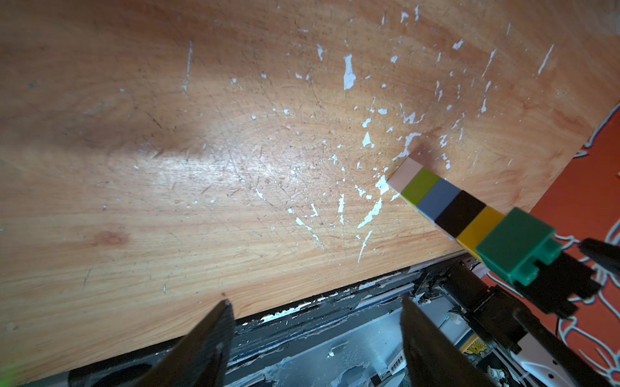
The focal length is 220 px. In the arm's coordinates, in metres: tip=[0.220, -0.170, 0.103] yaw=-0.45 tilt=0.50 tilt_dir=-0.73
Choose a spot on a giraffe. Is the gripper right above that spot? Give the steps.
Giraffe: at (446, 204)
Spot straight below the gripper: (258, 197)
Error right in the image ≈ 0.130 m
Error up in the image ≈ -0.013 m
Image right, in the arm's axes = (cos(yaw), sin(yaw)) = (cos(-0.45), sin(-0.45)) = (0.900, -0.435)
Image up, in the arm's axes = (-sin(yaw), cos(yaw)) = (0.435, 0.900)
Move = error right * image right + error up * image up = 0.130 * (0.900, -0.435) + (-0.013) * (0.435, 0.900) = (0.111, -0.068) m
Target = tip + move = (0.220, -0.170) + (0.111, -0.068) = (0.331, -0.238) m
Length of the move = sqrt(0.111^2 + (-0.068)^2) = 0.130 m
Lined up (within 0.02 m)? 0.130 >= 0.02, so no
